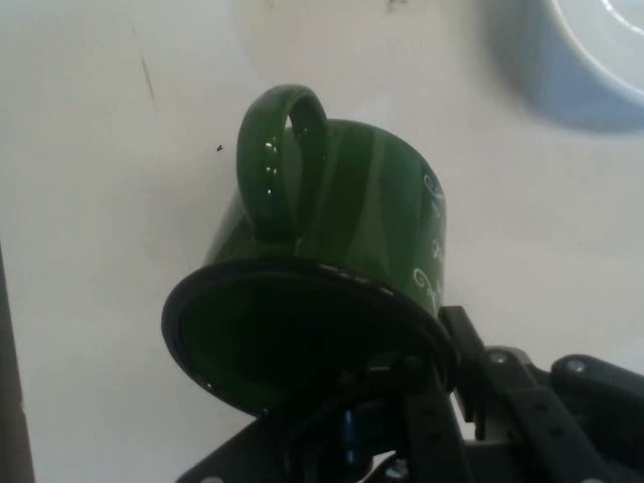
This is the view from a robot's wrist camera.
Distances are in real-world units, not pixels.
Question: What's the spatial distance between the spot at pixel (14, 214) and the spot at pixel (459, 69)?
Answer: Roughly 30.4 cm.

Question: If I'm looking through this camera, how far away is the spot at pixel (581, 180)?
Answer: About 32.2 cm.

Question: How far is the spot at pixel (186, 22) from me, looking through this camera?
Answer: 35.3 cm or so.

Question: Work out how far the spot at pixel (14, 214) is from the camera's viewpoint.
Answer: Close to 41.6 cm.

